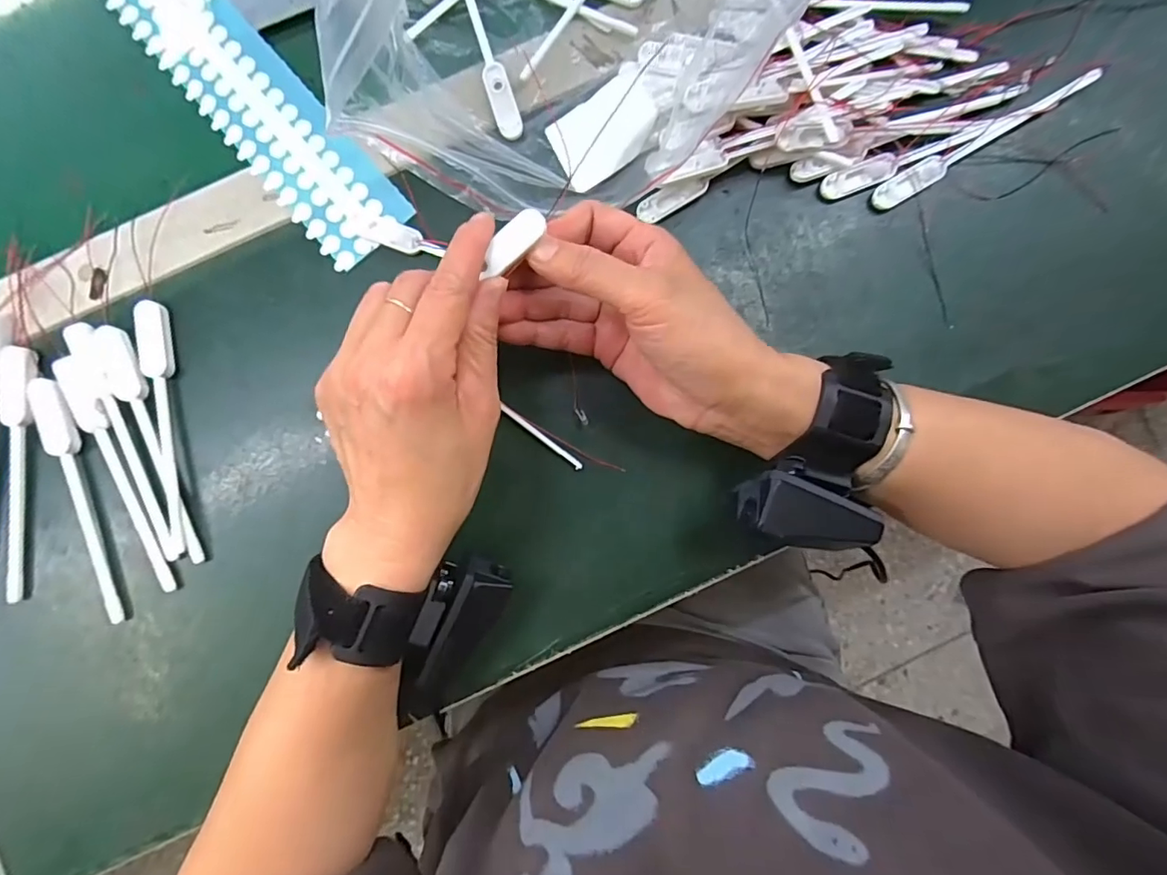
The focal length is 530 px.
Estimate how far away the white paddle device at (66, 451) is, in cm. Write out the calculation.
Opposite edges: (34, 380), (125, 618)
Physical span ≈ 14.7 cm
Apparent span = √((125 - 34)² + (618 - 380)²) = 255 px
Depth = focal length · physical span / apparent span = 530 · 14.7 / 255 = 30.6 cm
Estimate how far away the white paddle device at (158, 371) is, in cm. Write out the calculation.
Opposite edges: (149, 300), (180, 554)
Physical span ≈ 14.7 cm
Apparent span = √((180 - 149)² + (554 - 300)²) = 256 px
Depth = focal length · physical span / apparent span = 530 · 14.7 / 256 = 30.4 cm
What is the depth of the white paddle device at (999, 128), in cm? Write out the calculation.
Opposite edges: (871, 205), (1101, 68)
Physical span ≈ 15.8 cm
Apparent span = √((1101 - 871)² + (205 - 68)²) = 268 px
Depth = focal length · physical span / apparent span = 530 · 15.8 / 268 = 31.2 cm
